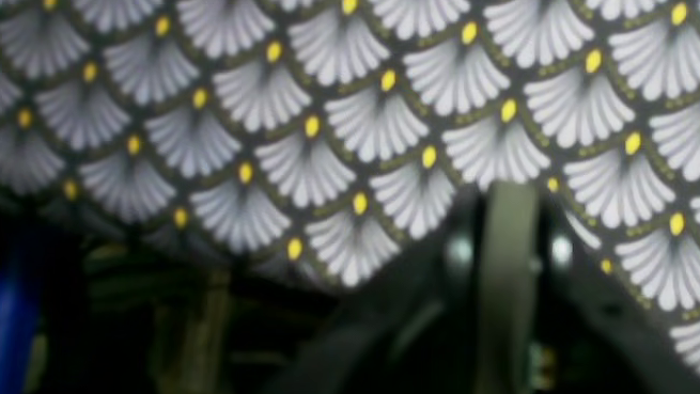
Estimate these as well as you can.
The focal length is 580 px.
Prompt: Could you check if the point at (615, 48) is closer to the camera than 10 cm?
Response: No.

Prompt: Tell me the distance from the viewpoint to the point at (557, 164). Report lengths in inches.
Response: 6.7 in.

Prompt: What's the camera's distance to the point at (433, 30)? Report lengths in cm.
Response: 18.5 cm.

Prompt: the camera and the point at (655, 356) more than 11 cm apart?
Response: No.

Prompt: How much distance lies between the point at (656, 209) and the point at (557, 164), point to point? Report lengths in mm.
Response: 33 mm.

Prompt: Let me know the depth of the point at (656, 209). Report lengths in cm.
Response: 15.8 cm.

